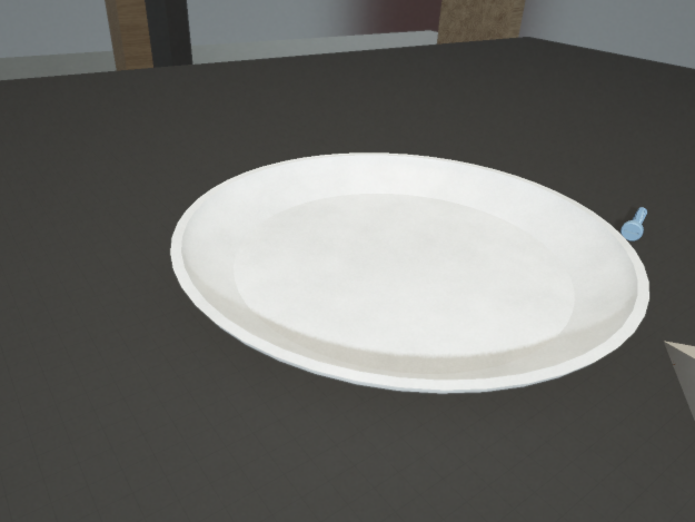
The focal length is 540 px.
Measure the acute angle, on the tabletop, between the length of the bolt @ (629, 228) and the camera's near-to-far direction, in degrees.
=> 33
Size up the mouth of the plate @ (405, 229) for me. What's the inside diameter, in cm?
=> 21
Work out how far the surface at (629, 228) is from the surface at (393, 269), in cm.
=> 15
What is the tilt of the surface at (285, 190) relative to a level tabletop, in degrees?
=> 34
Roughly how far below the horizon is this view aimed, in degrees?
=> 31
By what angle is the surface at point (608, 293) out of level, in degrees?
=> 36
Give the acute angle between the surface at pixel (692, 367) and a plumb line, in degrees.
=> 0
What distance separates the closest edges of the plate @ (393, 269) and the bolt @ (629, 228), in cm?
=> 3
